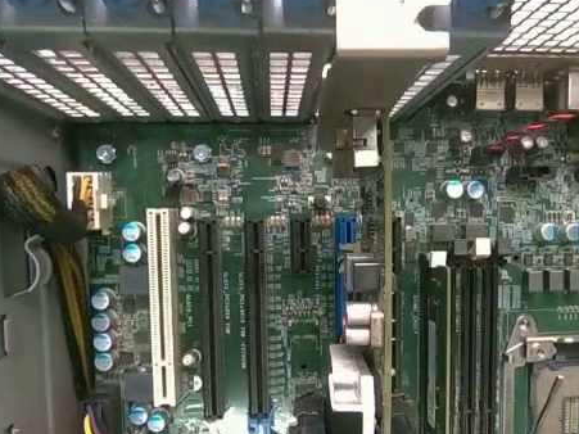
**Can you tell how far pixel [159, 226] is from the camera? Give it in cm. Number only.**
22.0

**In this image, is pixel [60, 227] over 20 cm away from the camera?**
No

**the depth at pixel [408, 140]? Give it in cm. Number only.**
23.5

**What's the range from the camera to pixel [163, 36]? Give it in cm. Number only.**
12.8

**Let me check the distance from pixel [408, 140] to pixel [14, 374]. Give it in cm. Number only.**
18.6

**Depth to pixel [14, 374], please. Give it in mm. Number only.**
179

